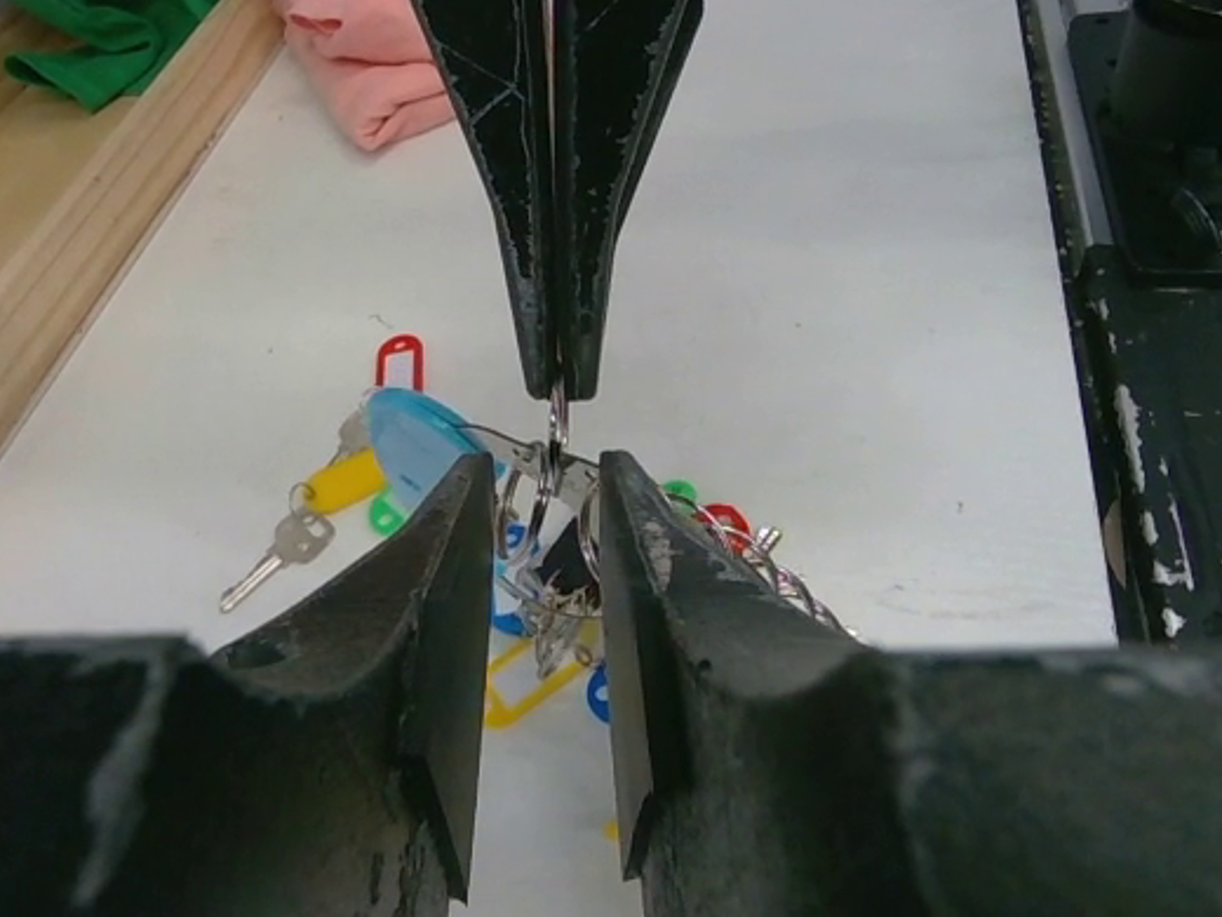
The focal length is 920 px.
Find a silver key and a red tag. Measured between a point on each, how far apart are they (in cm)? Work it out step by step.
Silver key: pixel (304, 530), depth: about 37.6 cm
Red tag: pixel (398, 358), depth: about 43.2 cm
Difference in the image plane: about 7.6 cm
Depth difference = 43.2 - 37.6 = 5.6 cm
Total distance = sqrt(difference in the image plane^2 + depth difference^2) = sqrt(7.6^2 + 5.6^2) = 9.4 cm
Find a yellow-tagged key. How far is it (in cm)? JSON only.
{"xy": [351, 480], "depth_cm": 38.5}
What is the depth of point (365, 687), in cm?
5.9
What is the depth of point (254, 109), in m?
0.622
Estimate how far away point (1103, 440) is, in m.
0.331
